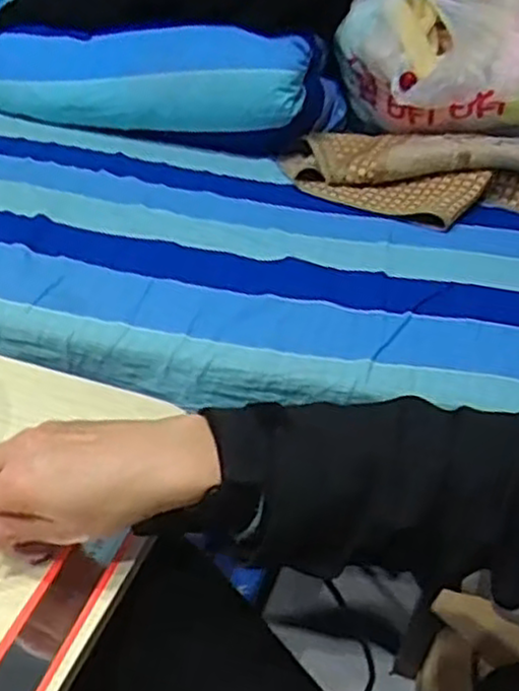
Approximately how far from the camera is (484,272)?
0.841 meters

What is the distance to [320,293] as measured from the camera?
768 mm

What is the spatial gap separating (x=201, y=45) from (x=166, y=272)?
16.41 inches

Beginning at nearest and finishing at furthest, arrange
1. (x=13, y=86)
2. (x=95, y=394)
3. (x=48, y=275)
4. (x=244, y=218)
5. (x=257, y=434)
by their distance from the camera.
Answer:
(x=257, y=434), (x=95, y=394), (x=48, y=275), (x=244, y=218), (x=13, y=86)

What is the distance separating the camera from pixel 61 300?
2.433 ft

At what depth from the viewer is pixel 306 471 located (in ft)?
1.283

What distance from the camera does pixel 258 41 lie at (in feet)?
3.339

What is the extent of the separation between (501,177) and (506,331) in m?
0.332

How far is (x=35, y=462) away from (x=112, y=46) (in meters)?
0.871

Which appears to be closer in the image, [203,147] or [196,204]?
[196,204]

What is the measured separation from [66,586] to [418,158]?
0.747 metres

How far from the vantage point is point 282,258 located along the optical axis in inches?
32.98

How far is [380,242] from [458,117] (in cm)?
30.4

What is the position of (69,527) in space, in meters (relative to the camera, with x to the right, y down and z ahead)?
(-0.098, 0.094, 0.379)

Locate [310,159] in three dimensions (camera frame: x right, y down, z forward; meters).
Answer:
(0.070, -0.258, 1.066)

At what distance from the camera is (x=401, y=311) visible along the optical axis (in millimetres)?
751

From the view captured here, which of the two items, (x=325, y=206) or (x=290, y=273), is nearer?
(x=290, y=273)

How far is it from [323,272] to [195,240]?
15.3 centimetres

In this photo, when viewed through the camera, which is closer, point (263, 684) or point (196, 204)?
point (263, 684)

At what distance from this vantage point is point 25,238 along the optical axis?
2.660 ft

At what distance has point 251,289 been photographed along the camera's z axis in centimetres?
77.3

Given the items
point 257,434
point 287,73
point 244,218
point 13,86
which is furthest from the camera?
point 13,86

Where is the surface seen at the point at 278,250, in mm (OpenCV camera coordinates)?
(21, -107, 854)
